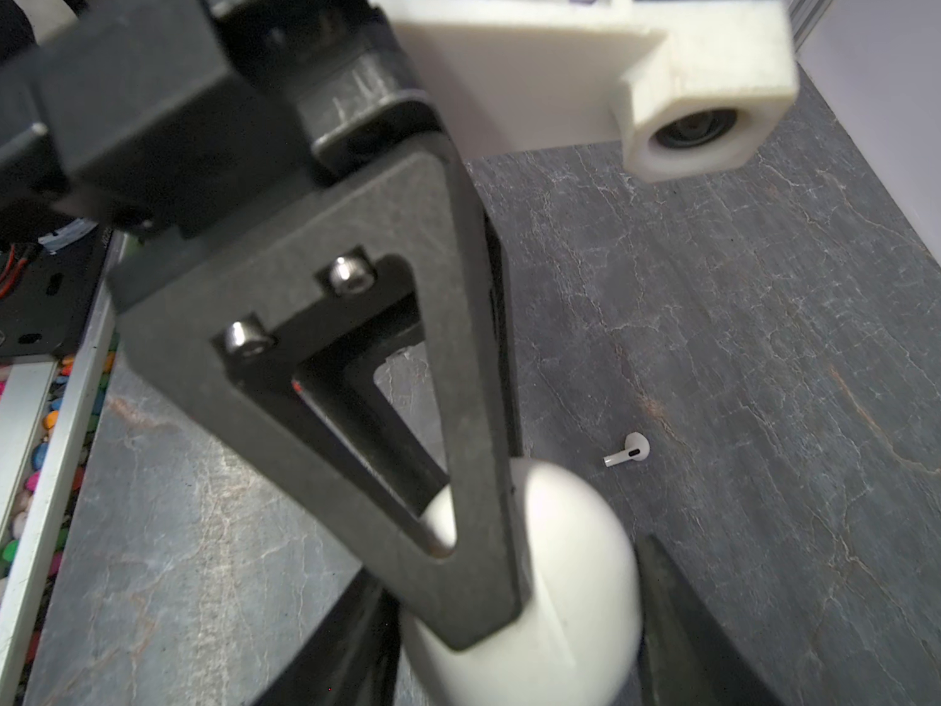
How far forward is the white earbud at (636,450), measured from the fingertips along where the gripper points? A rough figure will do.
0.15 m.
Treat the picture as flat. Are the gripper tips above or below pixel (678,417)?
Below.
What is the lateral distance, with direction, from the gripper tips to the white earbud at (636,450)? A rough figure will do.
Right by 0.08 m.
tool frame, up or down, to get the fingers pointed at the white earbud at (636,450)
Down.
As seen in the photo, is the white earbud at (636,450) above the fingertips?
Yes.
